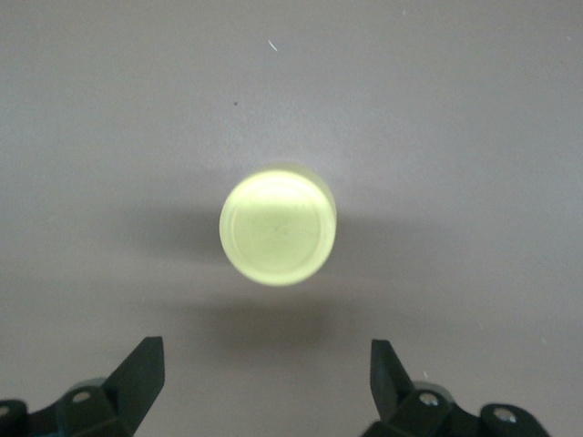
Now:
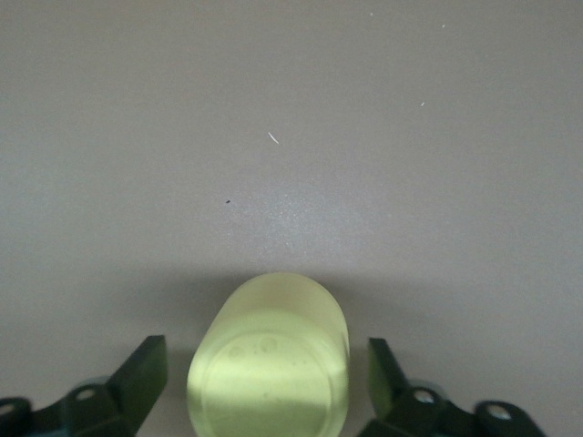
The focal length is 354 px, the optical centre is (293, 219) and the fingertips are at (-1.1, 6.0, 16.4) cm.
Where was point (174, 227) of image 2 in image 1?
[191, 126]
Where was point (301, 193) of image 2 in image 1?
[297, 95]
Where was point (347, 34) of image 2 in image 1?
out of view
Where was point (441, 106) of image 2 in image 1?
[420, 14]
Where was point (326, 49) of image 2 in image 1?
out of view
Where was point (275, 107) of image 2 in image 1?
[274, 17]
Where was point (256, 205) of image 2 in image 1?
[260, 106]
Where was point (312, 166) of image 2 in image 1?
[307, 71]
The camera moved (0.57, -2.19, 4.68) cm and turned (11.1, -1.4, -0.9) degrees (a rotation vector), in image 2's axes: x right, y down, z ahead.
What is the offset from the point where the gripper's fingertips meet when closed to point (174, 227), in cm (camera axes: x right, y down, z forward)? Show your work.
In image 1: (191, 126)
Lens distortion: small
With the camera's turn undone = (191, 126) rotated by (-11.1, 1.4, 0.9) degrees = (204, 196)
Parallax in y = 196 - 227 = -31 px
Pixels from centre = 196 - 219 = -23 px
Depth = (focal length × move down - pixels from centre × move ahead) / parallax = (354 × (-2.19) - (-23) × 4.68) / (-31) = (-775.26 - (-107.64)) / (-31) = -667.62 / (-31) = 21.5 cm
Right of the camera = (x - centre x) × depth / focal length = (174 - 293) × 21.5 / 354 = -7.2 cm
Down from the camera = (y - centre y) × depth / focal length = (227 - 219) × 21.5 / 354 = 0.5 cm
Offset = (right, down, depth) - fingertips = (-7.2, 0.5, 21.5) - (-1.1, 6.0, 16.4) = (-6.1, -5.5, 5.1) cm
Would the fingertips close on that exact spot? no
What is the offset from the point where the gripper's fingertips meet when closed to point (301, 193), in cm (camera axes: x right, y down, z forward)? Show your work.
In image 1: (297, 95)
Lens distortion: small
With the camera's turn undone = (297, 95) rotated by (-11.1, 1.4, 0.9) degrees = (307, 168)
Parallax in y = 168 - 193 = -25 px
Pixels from centre = 168 - 219 = -51 px
Depth = (focal length × move down - pixels from centre × move ahead) / parallax = (354 × (-2.19) - (-51) × 4.68) / (-25) = (-775.26 - (-238.68)) / (-25) = -536.58 / (-25) = 21.5 cm
Right of the camera = (x - centre x) × depth / focal length = (301 - 293) × 21.5 / 354 = 0.5 cm
Down from the camera = (y - centre y) × depth / focal length = (193 - 219) × 21.5 / 354 = -1.6 cm
Offset = (right, down, depth) - fingertips = (0.5, -1.6, 21.5) - (-1.1, 6.0, 16.4) = (1.6, -7.6, 5.1) cm
Would the fingertips close on that exact spot? no
